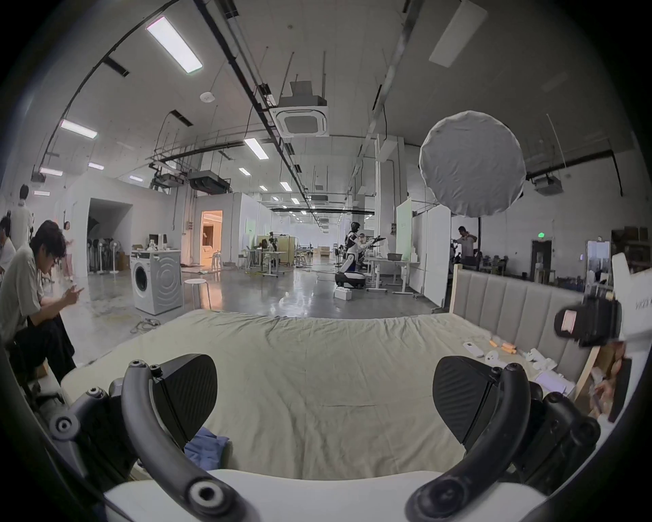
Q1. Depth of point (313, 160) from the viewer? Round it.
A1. 759 cm

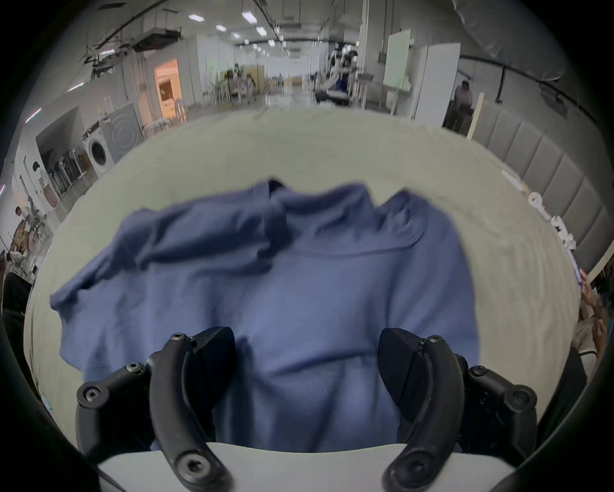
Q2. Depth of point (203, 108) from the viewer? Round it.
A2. 394 cm

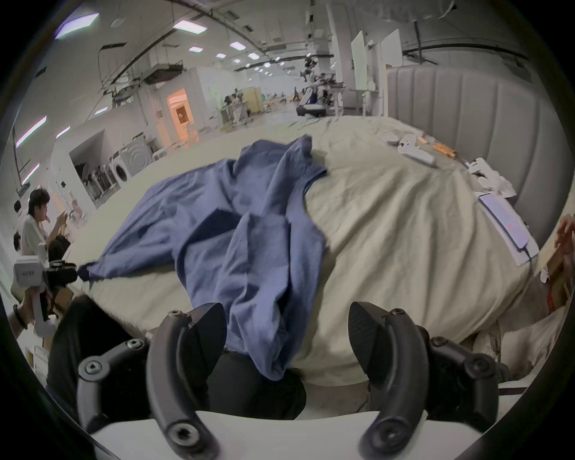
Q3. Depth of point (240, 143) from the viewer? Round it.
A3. 66 cm

